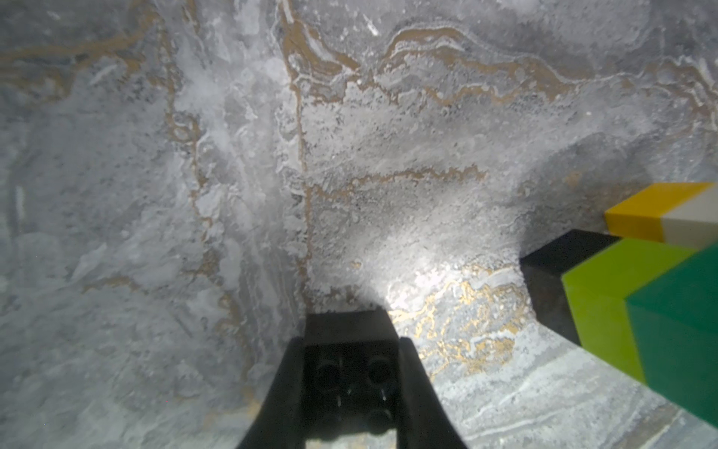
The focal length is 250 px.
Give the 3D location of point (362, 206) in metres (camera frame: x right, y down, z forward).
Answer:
(0.004, -0.003, 0.097)

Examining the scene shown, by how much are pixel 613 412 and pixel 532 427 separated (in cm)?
4.7

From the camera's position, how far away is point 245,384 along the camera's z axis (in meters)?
0.096

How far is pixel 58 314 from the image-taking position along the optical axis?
8.4 centimetres

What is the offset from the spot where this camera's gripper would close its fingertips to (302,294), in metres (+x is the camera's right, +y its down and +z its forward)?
(-0.020, -0.021, 0.001)

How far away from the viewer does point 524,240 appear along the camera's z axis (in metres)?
0.110

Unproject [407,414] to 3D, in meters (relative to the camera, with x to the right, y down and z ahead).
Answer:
(0.013, 0.046, 0.061)

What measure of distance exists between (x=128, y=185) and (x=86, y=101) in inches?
1.05

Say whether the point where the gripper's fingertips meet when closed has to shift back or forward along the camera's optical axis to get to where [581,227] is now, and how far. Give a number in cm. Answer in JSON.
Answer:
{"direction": "forward", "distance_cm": 1.9}

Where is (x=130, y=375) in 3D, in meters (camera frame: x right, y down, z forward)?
(-0.079, 0.054, 0.089)

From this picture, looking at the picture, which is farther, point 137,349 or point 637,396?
point 637,396

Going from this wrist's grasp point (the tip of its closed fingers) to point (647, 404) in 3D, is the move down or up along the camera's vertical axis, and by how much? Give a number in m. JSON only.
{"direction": "down", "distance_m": 0.043}

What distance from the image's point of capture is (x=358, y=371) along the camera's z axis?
78 mm

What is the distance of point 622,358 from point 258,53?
0.153m

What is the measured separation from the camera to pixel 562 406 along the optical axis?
123 millimetres

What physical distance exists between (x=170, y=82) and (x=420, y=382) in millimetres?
115

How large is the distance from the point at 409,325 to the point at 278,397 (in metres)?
0.060

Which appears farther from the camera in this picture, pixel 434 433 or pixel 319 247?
pixel 319 247

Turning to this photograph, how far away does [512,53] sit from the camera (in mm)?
101

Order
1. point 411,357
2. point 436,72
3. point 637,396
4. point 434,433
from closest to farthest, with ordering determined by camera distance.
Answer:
1. point 434,433
2. point 411,357
3. point 436,72
4. point 637,396

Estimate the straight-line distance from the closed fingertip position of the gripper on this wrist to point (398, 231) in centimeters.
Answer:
4.8

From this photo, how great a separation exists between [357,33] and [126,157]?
0.088 meters

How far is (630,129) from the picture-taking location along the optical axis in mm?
114

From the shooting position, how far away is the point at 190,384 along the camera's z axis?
0.305ft

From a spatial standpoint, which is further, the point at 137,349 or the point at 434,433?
the point at 137,349

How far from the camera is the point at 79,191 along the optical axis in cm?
8.2

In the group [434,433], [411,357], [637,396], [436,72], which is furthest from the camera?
[637,396]
